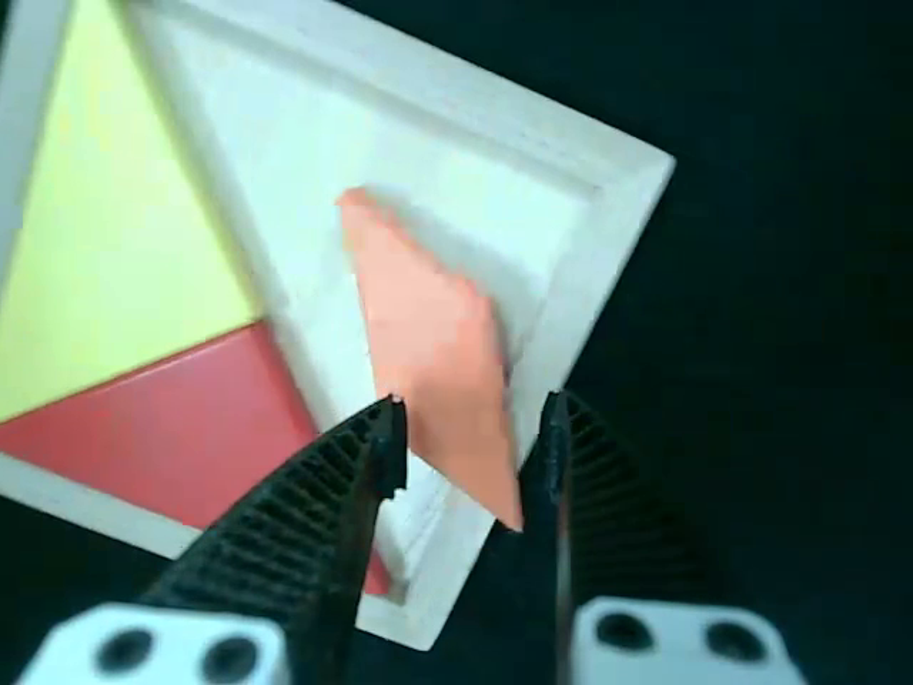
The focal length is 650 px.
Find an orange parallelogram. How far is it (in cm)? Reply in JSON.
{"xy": [428, 336], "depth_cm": 13.9}
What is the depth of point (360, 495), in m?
0.104
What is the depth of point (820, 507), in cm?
15.1
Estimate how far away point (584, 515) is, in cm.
9.5
